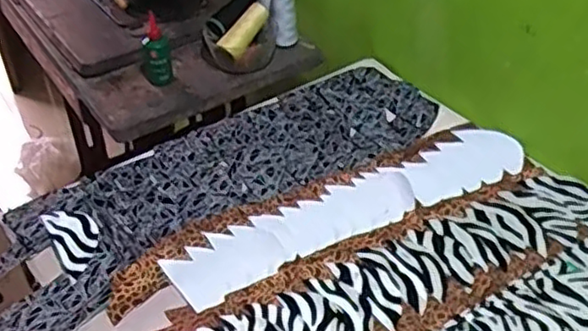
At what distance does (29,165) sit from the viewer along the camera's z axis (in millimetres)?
1971

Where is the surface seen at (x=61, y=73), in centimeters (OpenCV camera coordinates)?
(-42.9, -17.0, 120.5)

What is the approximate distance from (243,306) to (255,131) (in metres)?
0.304

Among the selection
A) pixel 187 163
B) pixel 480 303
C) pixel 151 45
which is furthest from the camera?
pixel 151 45

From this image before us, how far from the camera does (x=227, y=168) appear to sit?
2.972 feet

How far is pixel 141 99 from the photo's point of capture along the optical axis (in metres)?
1.078

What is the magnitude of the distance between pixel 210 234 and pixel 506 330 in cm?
34.0

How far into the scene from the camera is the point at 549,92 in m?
0.848

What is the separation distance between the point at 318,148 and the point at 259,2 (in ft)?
1.128

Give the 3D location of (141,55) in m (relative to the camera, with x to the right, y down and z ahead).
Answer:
(-0.258, -0.186, 1.115)

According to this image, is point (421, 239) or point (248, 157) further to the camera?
point (248, 157)

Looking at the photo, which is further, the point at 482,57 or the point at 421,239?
the point at 482,57

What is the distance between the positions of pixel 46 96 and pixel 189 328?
2.117 m

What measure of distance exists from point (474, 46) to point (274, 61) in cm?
34.0

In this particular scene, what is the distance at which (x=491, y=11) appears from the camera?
2.885 feet

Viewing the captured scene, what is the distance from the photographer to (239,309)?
722mm

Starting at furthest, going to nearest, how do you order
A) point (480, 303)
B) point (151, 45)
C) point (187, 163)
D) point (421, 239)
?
point (151, 45) → point (187, 163) → point (421, 239) → point (480, 303)

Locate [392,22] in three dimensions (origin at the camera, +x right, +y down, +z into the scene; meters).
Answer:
(0.158, -0.230, 1.079)

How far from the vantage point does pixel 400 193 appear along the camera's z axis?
0.850 m

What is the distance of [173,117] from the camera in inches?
41.02

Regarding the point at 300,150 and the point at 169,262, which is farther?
the point at 300,150

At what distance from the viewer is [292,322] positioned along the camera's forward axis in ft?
2.322

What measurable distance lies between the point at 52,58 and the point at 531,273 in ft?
2.969
